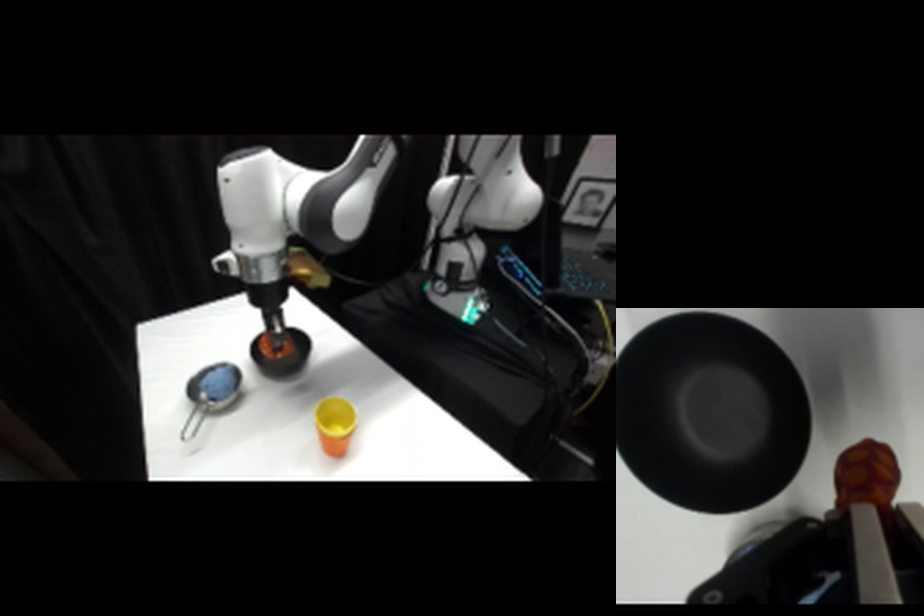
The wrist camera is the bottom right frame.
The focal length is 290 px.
Query: Compute the depth of the bench at (896,368) in camera coordinates. Measure in cm.
Result: 28.0
Query: Compare the depth of point (780,475) and the ball at (865,475). Which is farther?
Result: point (780,475)
Query: Give me the depth of point (761,529). Measure in cm.
Result: 33.0
Query: Estimate the real-world distance between the ball at (865,475) and the bench at (896,368). Measure in cm.
Result: 20.0
Query: What's the range from the camera to point (759,557) in cm?
Result: 9.5
Query: Please tell me the depth of point (771,524) as seen from the camera. Measure in cm.
Result: 33.3
Query: Quick one: point (742,515) or point (804,389), which is farther out from the camera?
Result: point (742,515)
Query: What is the Euclidean distance between point (742,515) and point (771,524) in cm?
Result: 3.7
